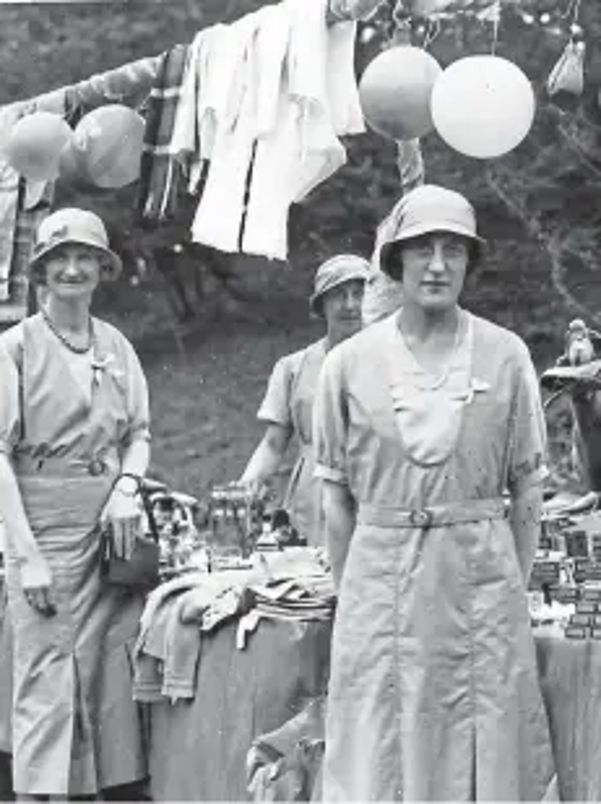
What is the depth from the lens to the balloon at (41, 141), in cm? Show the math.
Opposite edges: (37, 111), (37, 181)
Real size parallel to the image plane ≈ 25.7 cm
Size in pixels = 181 - 111 = 70 px
Focal length ≈ 1920 px
Depth = focal length · real size / size in pixels = 1920 · 25.7 / 70 = 704.9 cm
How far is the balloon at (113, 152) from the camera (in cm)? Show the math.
Opposite edges: (110, 104), (110, 189)
Real size parallel to the image plane ≈ 31.7 cm
Size in pixels = 189 - 104 = 85 px
Depth = focal length · real size / size in pixels = 1920 · 31.7 / 85 = 716.0 cm
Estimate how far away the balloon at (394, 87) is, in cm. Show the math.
Opposite edges: (399, 45), (399, 141)
Real size parallel to the image plane ≈ 30.0 cm
Size in pixels = 141 - 45 = 96 px
Depth = focal length · real size / size in pixels = 1920 · 30.0 / 96 = 600.0 cm
